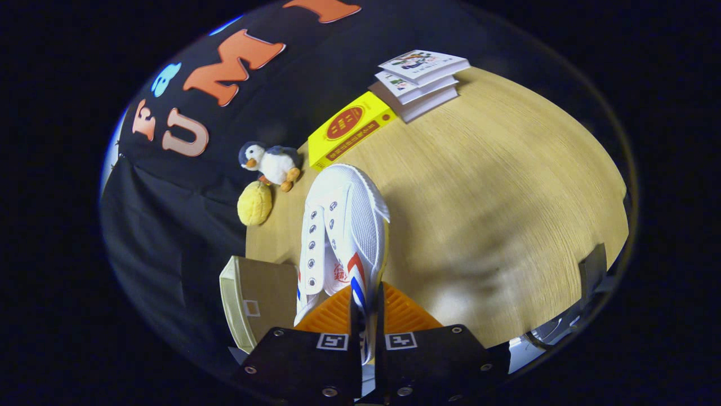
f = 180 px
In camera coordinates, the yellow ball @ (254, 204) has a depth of 56.8 cm.
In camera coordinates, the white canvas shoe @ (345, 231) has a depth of 14.1 cm.
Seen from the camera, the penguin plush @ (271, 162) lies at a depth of 51.8 cm.
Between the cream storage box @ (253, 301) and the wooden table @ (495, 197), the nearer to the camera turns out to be the wooden table.
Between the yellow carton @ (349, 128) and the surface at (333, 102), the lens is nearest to the yellow carton @ (349, 128).
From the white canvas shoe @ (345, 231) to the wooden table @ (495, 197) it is 22.4 cm.
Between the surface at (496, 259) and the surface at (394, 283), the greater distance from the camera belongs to the surface at (394, 283).
